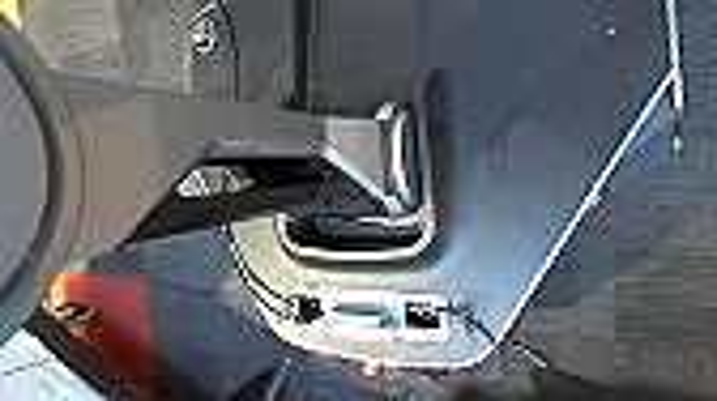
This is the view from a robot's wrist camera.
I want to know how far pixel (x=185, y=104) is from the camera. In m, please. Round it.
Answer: Looks like 0.20 m.
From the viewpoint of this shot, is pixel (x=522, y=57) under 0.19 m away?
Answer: No.
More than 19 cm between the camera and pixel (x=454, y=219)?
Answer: Yes.
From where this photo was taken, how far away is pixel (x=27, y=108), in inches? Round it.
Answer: Approximately 5 in.
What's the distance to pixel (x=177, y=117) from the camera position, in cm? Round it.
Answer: 19 cm or so.
